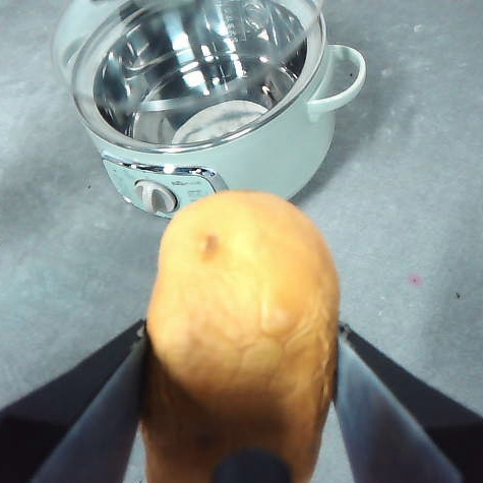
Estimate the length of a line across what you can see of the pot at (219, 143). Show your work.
Actual span ≈ 22.9 cm
Edge pixels: (77, 108), (338, 108)
Apparent span = 338 − 77 = 261 px
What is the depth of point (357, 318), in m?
0.404
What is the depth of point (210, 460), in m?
0.102
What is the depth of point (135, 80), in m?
0.465
